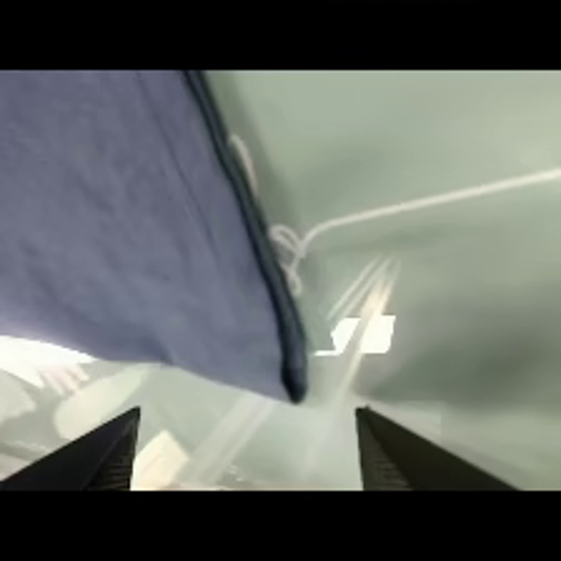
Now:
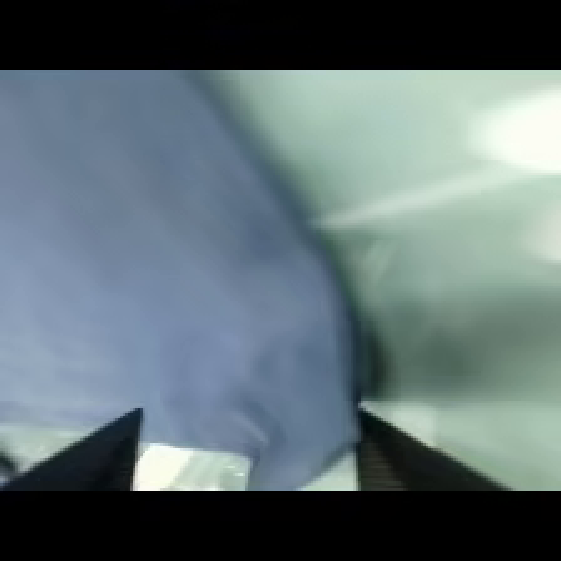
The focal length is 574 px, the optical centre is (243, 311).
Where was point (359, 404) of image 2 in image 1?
moved
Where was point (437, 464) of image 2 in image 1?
on the gripper
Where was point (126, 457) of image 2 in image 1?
on the gripper
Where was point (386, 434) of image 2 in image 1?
on the gripper
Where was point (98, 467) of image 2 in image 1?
on the gripper
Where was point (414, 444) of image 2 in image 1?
on the gripper
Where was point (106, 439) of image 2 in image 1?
on the gripper
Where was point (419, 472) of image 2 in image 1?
on the gripper
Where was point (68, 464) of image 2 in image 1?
on the gripper
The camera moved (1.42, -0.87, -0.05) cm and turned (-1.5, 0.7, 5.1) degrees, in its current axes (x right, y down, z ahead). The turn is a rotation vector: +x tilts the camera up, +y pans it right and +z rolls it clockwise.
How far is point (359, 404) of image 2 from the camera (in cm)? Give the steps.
In image 1: it moved, so can't triangulate
Depth ≈ 17.4 cm
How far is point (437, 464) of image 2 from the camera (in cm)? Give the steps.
In image 1: it moves with the camera, so can't triangulate
Depth ≈ 14.6 cm
